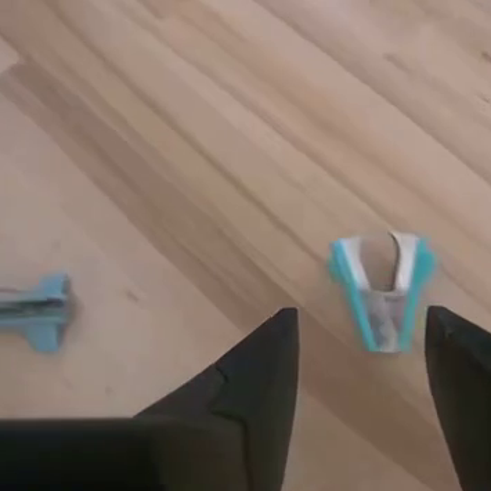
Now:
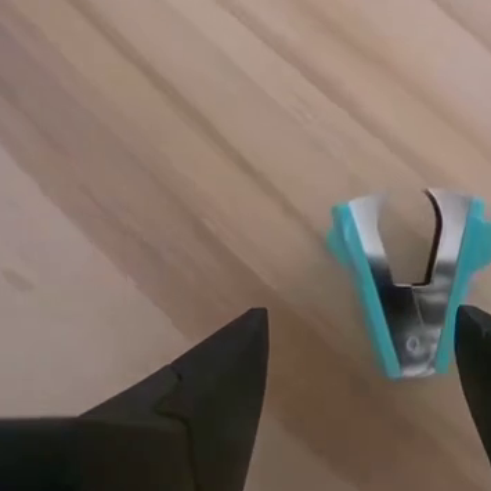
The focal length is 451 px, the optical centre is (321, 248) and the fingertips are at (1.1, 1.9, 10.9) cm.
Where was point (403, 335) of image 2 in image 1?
[377, 324]
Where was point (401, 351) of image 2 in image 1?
[377, 335]
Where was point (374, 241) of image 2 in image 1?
[357, 264]
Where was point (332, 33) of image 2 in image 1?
[328, 130]
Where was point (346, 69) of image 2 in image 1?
[337, 154]
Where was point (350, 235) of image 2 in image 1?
[342, 261]
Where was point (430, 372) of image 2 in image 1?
[397, 350]
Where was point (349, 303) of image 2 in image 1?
[340, 303]
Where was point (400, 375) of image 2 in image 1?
[376, 350]
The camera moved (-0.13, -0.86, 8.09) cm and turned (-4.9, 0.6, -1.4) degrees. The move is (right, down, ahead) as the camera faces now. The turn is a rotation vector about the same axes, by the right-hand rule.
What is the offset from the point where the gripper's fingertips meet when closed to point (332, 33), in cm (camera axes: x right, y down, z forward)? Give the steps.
In image 1: (328, 130)
Lens distortion: small
Without the rotation = (328, 130) rotated by (4.9, -0.6, 1.4) degrees = (327, 88)
Parallax in y = 88 - 33 = 55 px
Pixels from centre = 88 - 248 = -160 px
Depth = (focal length × move down - pixels from centre × move ahead) / parallax = (451 × (-0.86) - (-160) × 8.09) / 55 = (-387.86 - (-1294.4)) / 55 = 906.54 / 55 = 16.5 cm
Right of the camera = (x - centre x) × depth / focal length = (332 - 321) × 16.5 / 451 = 0.4 cm
Down from the camera = (y - centre y) × depth / focal length = (33 - 248) × 16.5 / 451 = -7.9 cm
From the fingertips = (right, down, depth) - fingertips = (0.4, -7.9, 16.5) - (1.1, 1.9, 10.9) = (-0.7, -9.8, 5.6) cm
Between the fingers? no
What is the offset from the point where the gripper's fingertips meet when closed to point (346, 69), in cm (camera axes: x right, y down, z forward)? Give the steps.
In image 1: (337, 154)
Lens distortion: small
Without the rotation = (337, 154) rotated by (4.9, -0.6, 1.4) degrees = (335, 113)
Parallax in y = 113 - 69 = 44 px
Pixels from centre = 113 - 248 = -135 px
Depth = (focal length × move down - pixels from centre × move ahead) / parallax = (451 × (-0.86) - (-135) × 8.09) / 44 = (-387.86 - (-1092.15)) / 44 = 704.29 / 44 = 16.0 cm
Right of the camera = (x - centre x) × depth / focal length = (346 - 321) × 16.0 / 451 = 0.9 cm
Down from the camera = (y - centre y) × depth / focal length = (69 - 248) × 16.0 / 451 = -6.4 cm
From the fingertips = (right, down, depth) - fingertips = (0.9, -6.4, 16.0) - (1.1, 1.9, 10.9) = (-0.2, -8.3, 5.1) cm
Between the fingers? no
